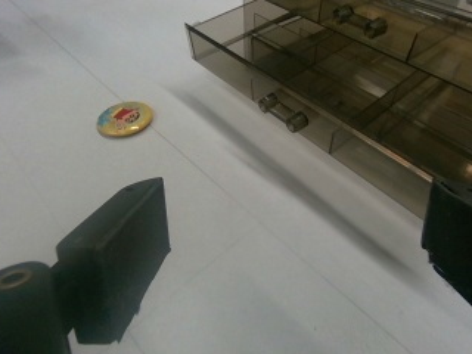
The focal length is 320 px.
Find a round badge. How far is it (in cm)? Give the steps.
Pixel: (124, 120)
Opposite edges: (99, 119), (151, 119)
Span in pixels = 151 - 99 = 52 px
Physical span ~ 4.2 cm
Distance = focal length * physical span / span in pixels = 320 * 4.2 / 52 = 25.8 cm
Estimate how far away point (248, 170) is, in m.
0.231
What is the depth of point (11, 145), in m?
0.244
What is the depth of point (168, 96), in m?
0.287
